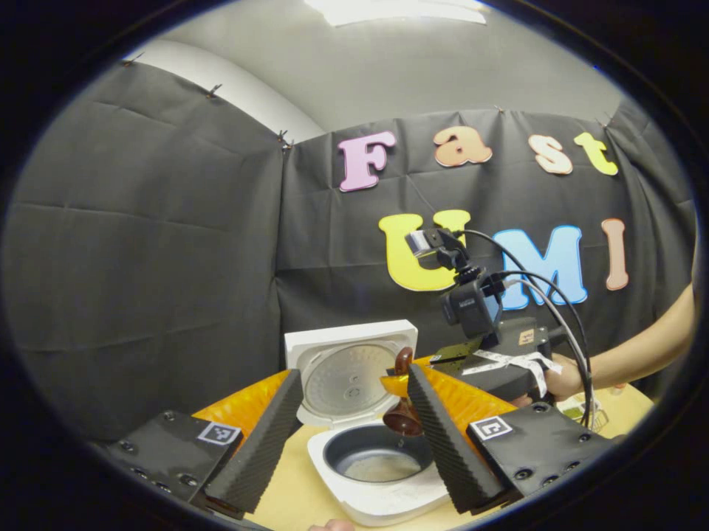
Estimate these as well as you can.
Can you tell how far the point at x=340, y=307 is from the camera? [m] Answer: ~0.945 metres
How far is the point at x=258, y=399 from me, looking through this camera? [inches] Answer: ~3.8 inches
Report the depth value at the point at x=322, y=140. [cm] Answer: ~110.8 centimetres
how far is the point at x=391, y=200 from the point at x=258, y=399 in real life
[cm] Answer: ~95.9 centimetres
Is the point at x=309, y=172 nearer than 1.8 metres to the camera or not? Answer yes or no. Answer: yes
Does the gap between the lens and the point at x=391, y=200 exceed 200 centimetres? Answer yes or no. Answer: no
